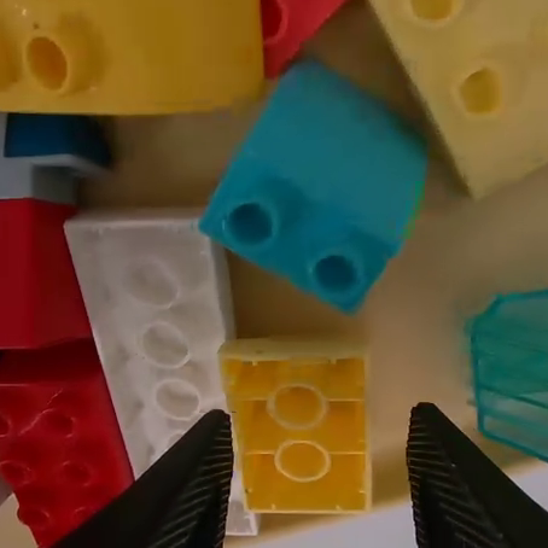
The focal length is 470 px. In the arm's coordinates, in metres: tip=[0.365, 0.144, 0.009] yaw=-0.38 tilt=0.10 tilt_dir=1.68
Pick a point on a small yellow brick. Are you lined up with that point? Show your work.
Small yellow brick: pixel (299, 432)
Where the gripper would land: (324, 394)
Gap right in the picture ≈ -0.006 m
Gap up in the picture ≈ -0.011 m
Picture right, in the arm's axes = (cos(yaw), sin(yaw)) = (cos(-0.38), sin(-0.38)) = (0.929, -0.371)
Picture up, in the arm's axes = (-sin(yaw), cos(yaw)) = (0.371, 0.929)
Move = gap right * picture right + gap up * picture up = -0.006 * (0.929, -0.371) + (-0.011) * (0.371, 0.929) = (-0.010, -0.008) m
Goal = tip + move = (0.365, 0.144) + (-0.010, -0.008) = (0.355, 0.136) m
Distance to move = sqrt((-0.010)^2 + (-0.008)^2) = 0.013 m
Lined up (within 0.02 m)? 0.013 < 0.02, so yes
